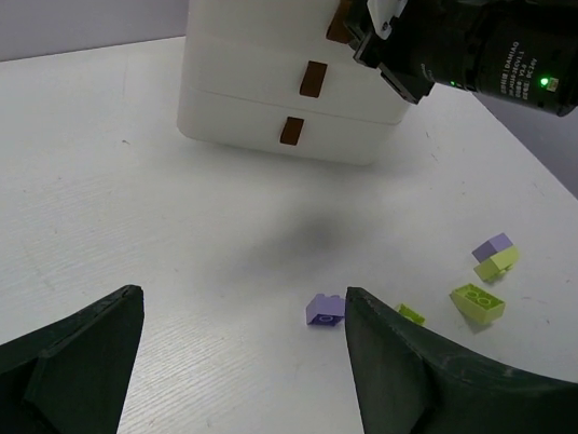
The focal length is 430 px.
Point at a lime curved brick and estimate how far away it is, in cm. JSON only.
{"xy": [504, 260], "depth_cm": 50.4}
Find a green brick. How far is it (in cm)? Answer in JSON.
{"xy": [477, 303], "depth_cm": 47.7}
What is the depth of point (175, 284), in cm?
42.7
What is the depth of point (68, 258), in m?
0.415
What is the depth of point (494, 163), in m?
0.642
